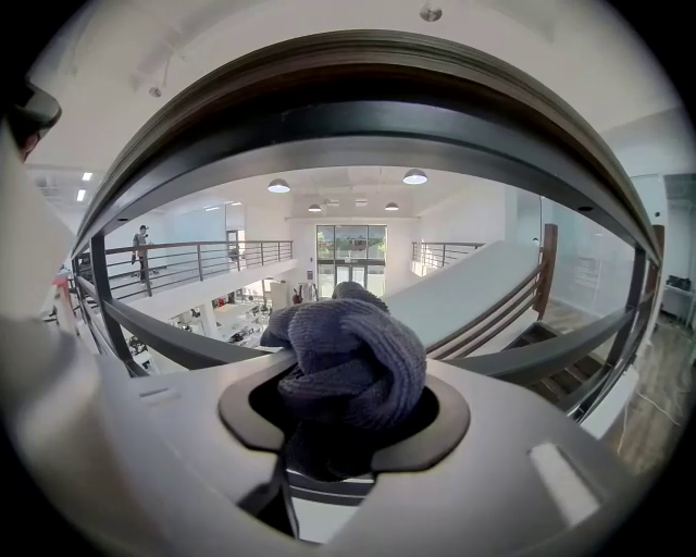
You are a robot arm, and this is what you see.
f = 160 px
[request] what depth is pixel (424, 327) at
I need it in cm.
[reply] Depth: 129.8 centimetres.
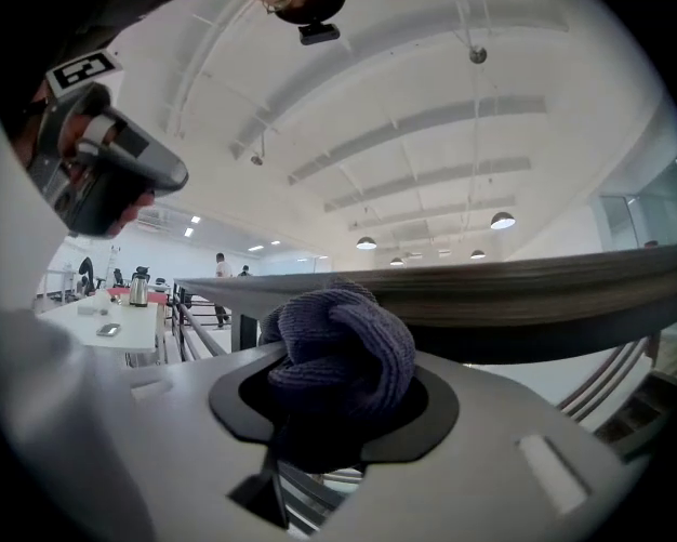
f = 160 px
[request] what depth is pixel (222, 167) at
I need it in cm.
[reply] Depth: 195.8 centimetres.
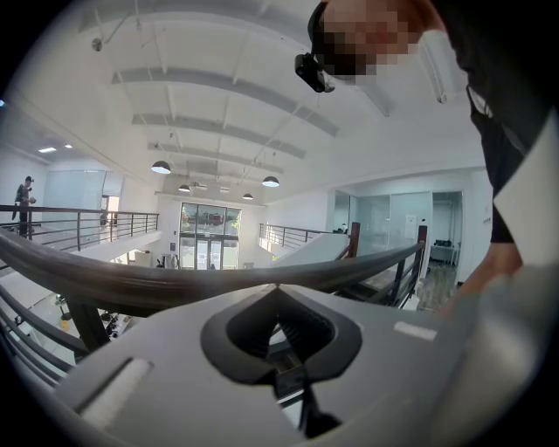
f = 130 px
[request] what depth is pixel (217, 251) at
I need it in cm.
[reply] Depth: 551.5 centimetres.
